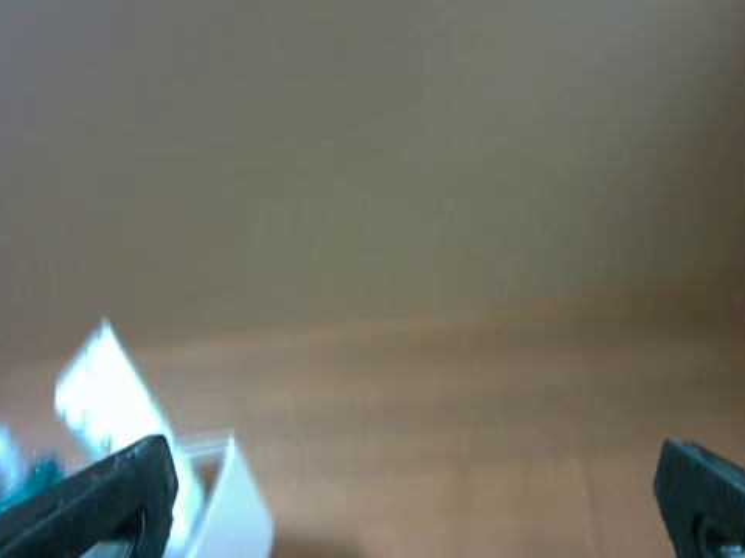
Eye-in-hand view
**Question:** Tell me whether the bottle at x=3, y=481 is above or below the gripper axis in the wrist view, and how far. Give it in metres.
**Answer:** down by 0.17

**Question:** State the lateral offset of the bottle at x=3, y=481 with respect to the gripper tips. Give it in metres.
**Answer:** left by 0.26

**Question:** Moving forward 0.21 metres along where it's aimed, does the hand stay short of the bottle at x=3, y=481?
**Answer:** No

